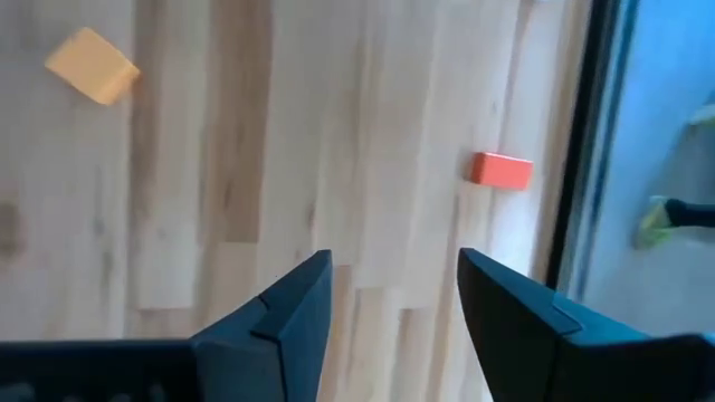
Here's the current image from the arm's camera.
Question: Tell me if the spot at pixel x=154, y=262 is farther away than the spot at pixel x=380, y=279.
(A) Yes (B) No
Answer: B

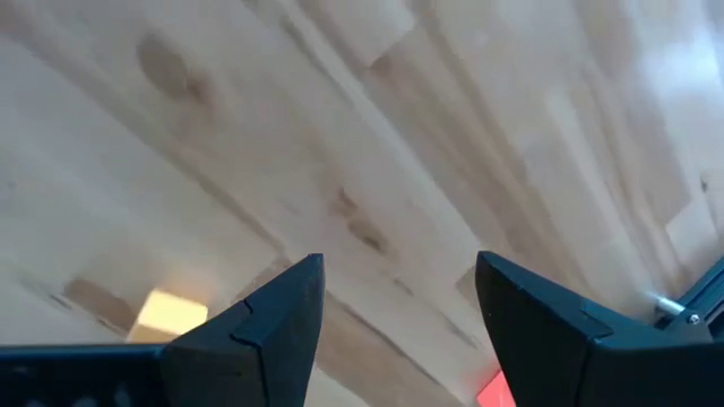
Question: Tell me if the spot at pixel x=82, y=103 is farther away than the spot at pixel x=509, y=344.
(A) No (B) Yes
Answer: B

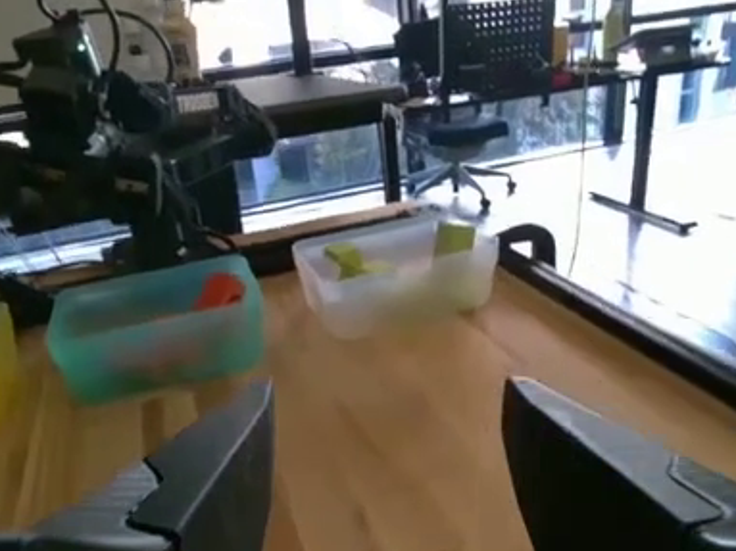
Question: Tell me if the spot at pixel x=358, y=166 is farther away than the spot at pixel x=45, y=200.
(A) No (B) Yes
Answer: B

